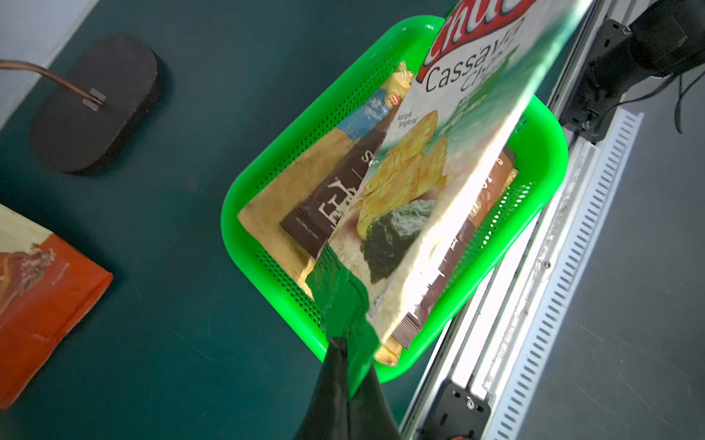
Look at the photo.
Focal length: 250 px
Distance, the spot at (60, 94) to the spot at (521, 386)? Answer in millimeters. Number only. 761
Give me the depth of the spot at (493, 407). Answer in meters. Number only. 0.335
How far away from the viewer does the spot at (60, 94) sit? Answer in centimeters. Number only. 34.9
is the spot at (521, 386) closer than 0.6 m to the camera Yes.
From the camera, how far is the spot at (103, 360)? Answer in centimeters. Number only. 33.2
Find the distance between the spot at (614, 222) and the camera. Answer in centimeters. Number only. 37.9
